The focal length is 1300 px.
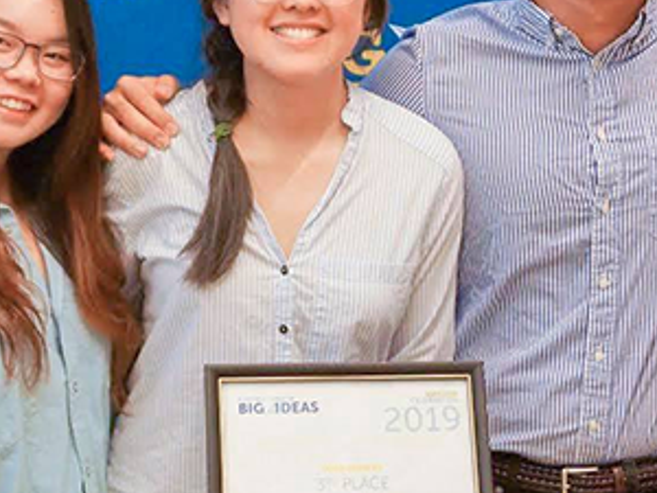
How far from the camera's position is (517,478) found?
6.90 ft

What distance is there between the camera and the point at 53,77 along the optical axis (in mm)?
1839

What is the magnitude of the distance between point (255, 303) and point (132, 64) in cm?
89

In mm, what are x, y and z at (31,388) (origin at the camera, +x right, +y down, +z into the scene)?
(-410, 196, 1793)

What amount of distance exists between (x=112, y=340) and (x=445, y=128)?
653 mm

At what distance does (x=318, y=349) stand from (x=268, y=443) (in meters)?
0.17

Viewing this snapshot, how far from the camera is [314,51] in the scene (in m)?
1.87

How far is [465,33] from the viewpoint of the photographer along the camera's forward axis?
7.16 ft

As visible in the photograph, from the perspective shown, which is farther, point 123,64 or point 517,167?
point 123,64

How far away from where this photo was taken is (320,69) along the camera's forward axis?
1.87 m

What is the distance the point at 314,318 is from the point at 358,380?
12 centimetres

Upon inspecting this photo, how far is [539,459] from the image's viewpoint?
6.88 feet

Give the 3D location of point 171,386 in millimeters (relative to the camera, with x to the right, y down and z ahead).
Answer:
(-228, 203, 1898)

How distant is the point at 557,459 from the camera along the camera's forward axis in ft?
6.87

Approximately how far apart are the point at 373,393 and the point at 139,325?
0.37 meters

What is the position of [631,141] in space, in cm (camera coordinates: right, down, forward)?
(48, -17, 209)

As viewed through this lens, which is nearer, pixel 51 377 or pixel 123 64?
pixel 51 377

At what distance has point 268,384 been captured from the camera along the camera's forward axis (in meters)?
1.79

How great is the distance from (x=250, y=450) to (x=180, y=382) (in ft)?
0.56

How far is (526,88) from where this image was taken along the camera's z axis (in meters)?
2.13

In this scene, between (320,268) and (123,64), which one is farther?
(123,64)
